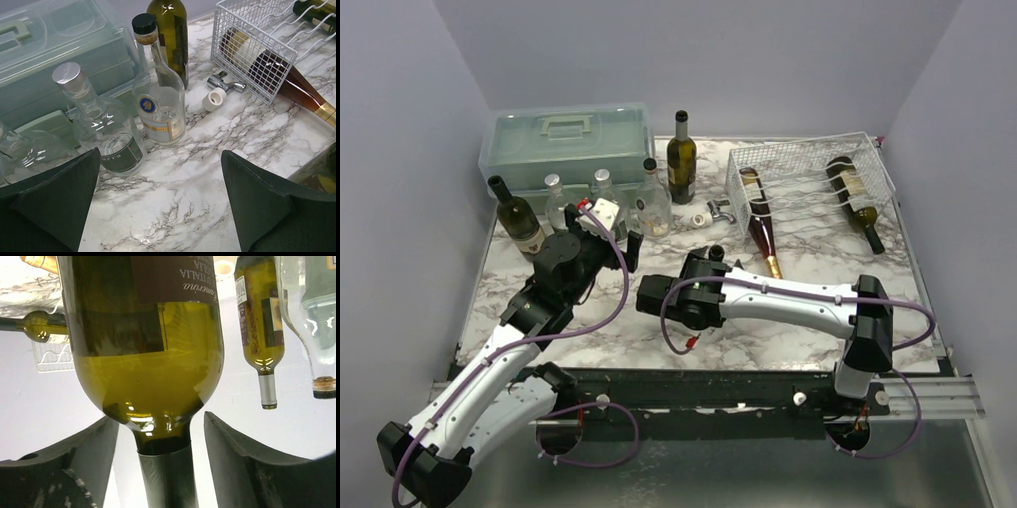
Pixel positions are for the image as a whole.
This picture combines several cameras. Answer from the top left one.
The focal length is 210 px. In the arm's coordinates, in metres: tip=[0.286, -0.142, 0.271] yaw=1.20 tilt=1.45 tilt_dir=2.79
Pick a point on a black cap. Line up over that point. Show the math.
Black cap: pixel (144, 24)
Where the gripper would land: (180, 218)
Error right in the picture ≈ -0.022 m
Error up in the picture ≈ 0.164 m
Picture right, in the arm's axes = (cos(yaw), sin(yaw)) = (cos(1.20), sin(1.20)) = (0.362, 0.932)
Picture up, in the arm's axes = (-sin(yaw), cos(yaw)) = (-0.932, 0.362)
Move = error right * picture right + error up * picture up = -0.022 * (0.362, 0.932) + 0.164 * (-0.932, 0.362) = (-0.161, 0.039) m
New position = tip + move = (0.286, -0.142) + (-0.161, 0.039) = (0.125, -0.103) m
Length of the move = sqrt((-0.161)^2 + 0.039^2) = 0.166 m
Lined up before the move (within 0.02 m)? 0.166 >= 0.02, so no
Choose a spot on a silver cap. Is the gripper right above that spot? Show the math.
Silver cap: pixel (68, 76)
Where the gripper would land: (180, 218)
Error right in the picture ≈ -0.106 m
Error up in the picture ≈ 0.105 m
Picture right, in the arm's axes = (cos(yaw), sin(yaw)) = (cos(1.20), sin(1.20)) = (0.362, 0.932)
Picture up, in the arm's axes = (-sin(yaw), cos(yaw)) = (-0.932, 0.362)
Move = error right * picture right + error up * picture up = -0.106 * (0.362, 0.932) + 0.105 * (-0.932, 0.362) = (-0.136, -0.061) m
New position = tip + move = (0.286, -0.142) + (-0.136, -0.061) = (0.150, -0.203) m
Length of the move = sqrt((-0.136)^2 + (-0.061)^2) = 0.149 m
Lined up (within 0.02 m)? 0.149 >= 0.02, so no
